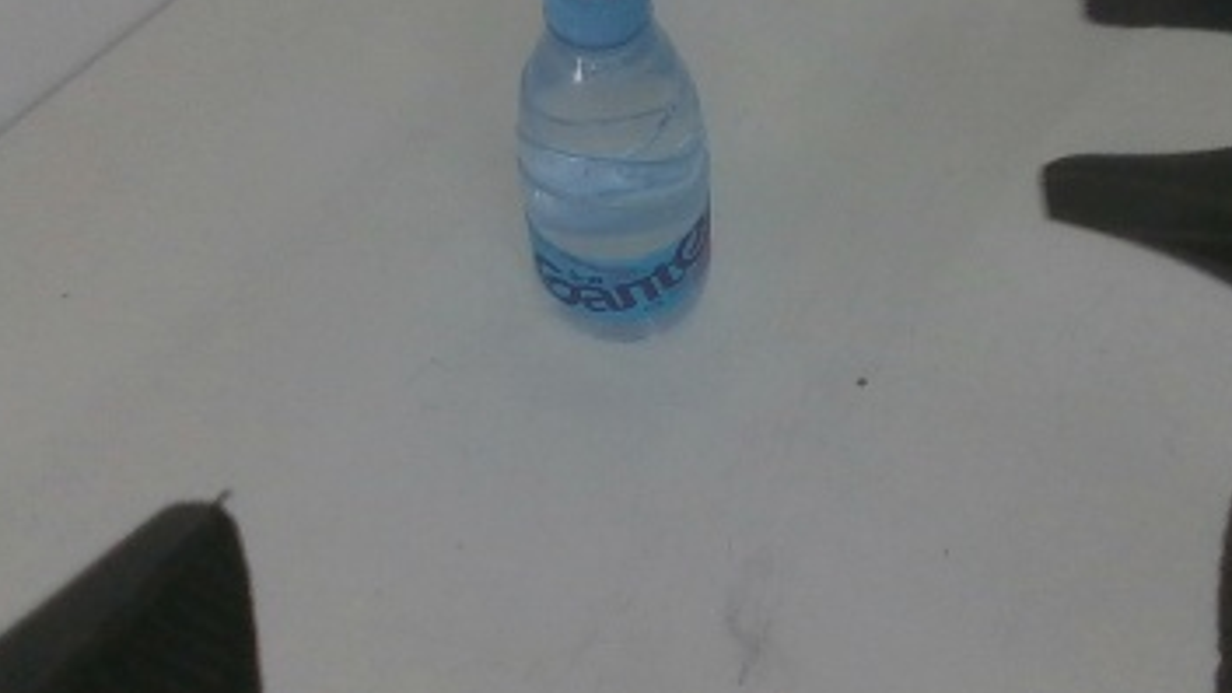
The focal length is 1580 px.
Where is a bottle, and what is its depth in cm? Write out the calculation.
Position in the image: (610, 145)
Edge pixels: (516, 133), (705, 133)
Size in pixels = 705 − 516 = 189 px
Actual size ≈ 6.3 cm
Depth = focal length × actual size ÷ size in pixels = 1580 × 6.3 ÷ 189 = 52.7 cm
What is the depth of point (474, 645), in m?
0.52
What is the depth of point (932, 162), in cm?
62.6
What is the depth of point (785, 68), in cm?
65.7
